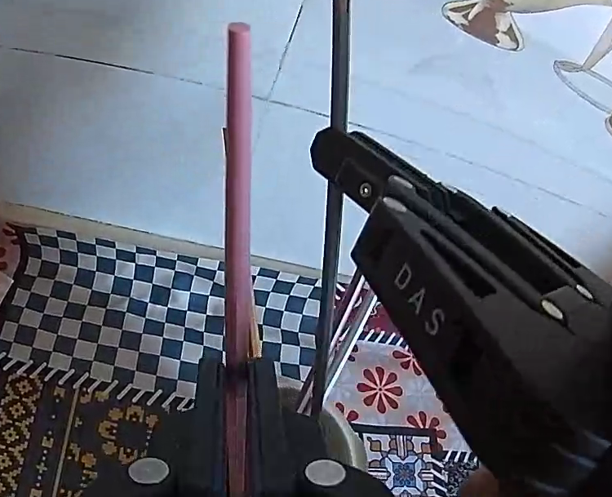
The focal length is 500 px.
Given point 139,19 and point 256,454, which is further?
point 139,19

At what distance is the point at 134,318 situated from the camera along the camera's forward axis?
348mm

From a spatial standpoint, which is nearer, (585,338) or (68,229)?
(585,338)

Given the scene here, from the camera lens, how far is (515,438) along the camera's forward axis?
0.084m

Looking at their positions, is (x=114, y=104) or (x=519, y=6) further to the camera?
(x=114, y=104)

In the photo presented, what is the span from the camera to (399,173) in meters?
0.160

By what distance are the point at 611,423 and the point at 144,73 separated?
0.890 feet

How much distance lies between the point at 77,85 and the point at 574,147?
326 mm

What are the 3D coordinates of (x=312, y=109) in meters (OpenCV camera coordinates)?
(0.005, -0.081, 0.288)

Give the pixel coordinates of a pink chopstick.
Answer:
(238, 179)

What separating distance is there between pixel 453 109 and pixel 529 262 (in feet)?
0.553

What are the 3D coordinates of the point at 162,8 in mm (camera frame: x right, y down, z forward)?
(-72, -127, 235)

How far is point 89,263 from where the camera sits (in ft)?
1.156

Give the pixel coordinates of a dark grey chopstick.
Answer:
(340,49)

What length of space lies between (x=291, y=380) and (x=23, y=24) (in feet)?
0.982

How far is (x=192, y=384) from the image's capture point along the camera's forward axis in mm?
327

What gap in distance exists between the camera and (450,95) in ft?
0.927

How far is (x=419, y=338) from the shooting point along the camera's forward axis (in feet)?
0.356

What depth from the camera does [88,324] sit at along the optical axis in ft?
1.090
